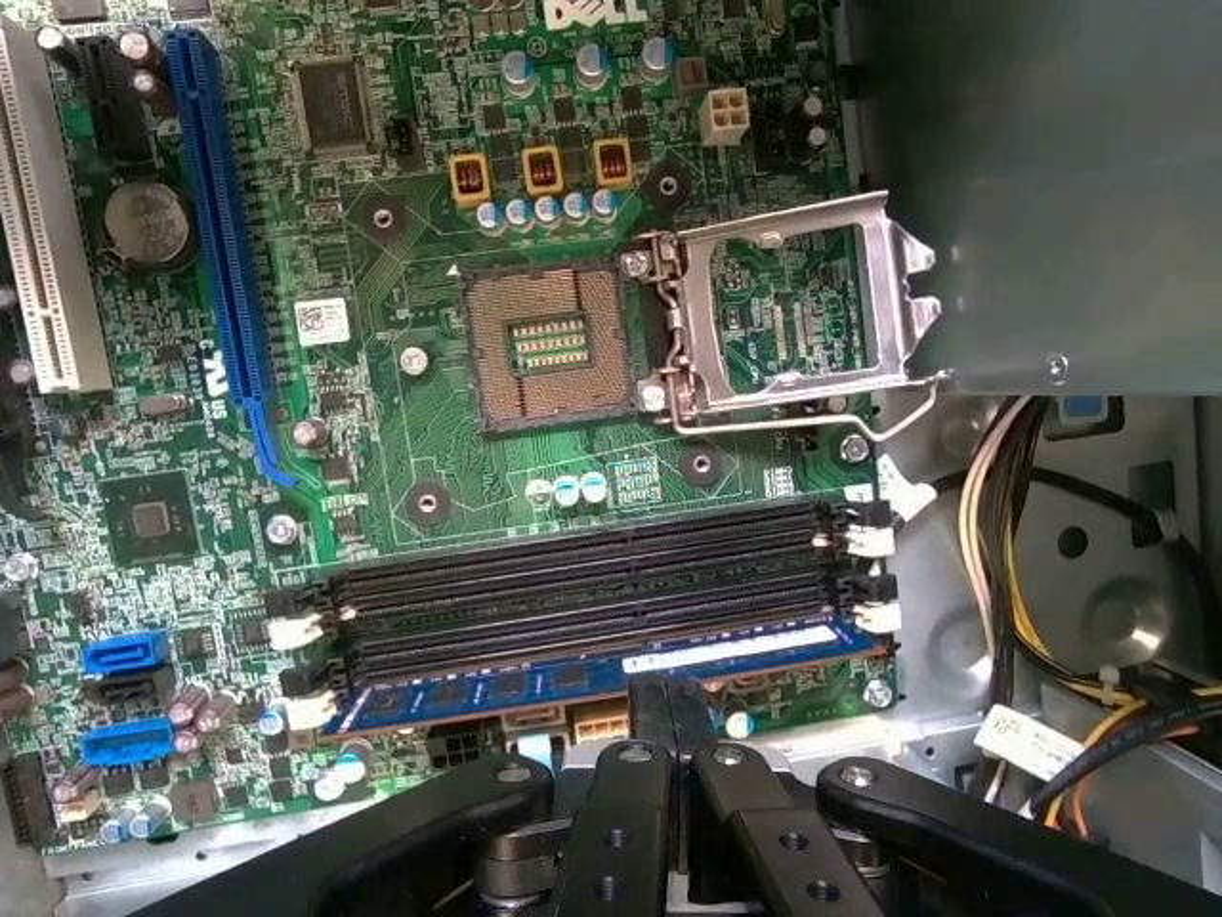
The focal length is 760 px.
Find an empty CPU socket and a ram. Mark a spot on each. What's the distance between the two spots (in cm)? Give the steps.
Empty CPU socket: at (548, 344), depth: about 20.2 cm
Ram: at (594, 677), depth: about 18.8 cm
Difference in the image plane: about 8.6 cm
Depth difference = 20.2 - 18.8 = 1.4 cm
Straight-line distance = sqrt(difference in the image plane^2 + depth difference^2) = sqrt(8.6^2 + 1.4^2) = 8.7 cm
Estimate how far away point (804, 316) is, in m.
0.208
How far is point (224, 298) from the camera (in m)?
0.185
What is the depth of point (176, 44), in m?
0.179
